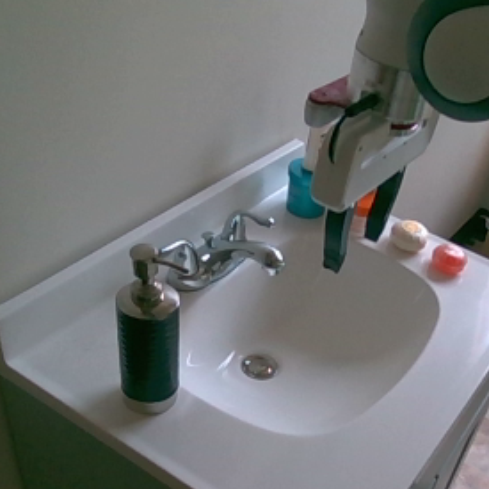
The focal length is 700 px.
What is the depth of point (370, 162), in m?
0.672
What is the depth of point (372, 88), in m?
0.637
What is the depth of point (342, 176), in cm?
63.8
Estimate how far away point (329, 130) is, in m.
0.632
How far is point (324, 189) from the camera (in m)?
0.653
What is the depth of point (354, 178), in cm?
65.9
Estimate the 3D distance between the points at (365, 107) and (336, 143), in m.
0.044
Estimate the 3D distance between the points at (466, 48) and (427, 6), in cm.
5.0
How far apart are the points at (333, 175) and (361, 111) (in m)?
0.061
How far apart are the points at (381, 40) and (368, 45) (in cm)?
1.4
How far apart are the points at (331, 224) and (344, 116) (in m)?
0.132
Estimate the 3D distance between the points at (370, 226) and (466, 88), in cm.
31.0
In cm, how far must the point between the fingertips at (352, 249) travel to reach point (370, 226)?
4.2
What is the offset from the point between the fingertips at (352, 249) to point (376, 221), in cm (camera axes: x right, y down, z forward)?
2.7, -3.4, 1.2
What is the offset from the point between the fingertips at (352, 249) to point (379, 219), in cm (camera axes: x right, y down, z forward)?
3.1, -3.6, 0.8
